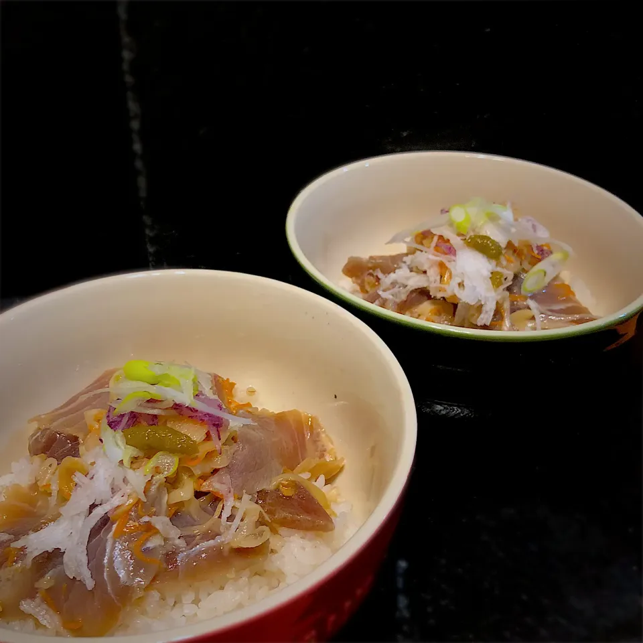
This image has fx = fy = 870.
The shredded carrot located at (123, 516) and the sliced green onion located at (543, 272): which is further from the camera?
The sliced green onion.
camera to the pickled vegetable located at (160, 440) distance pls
11.0 inches.
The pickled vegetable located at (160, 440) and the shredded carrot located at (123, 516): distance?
1.0 inches.
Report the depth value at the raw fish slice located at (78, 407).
11.9 inches.
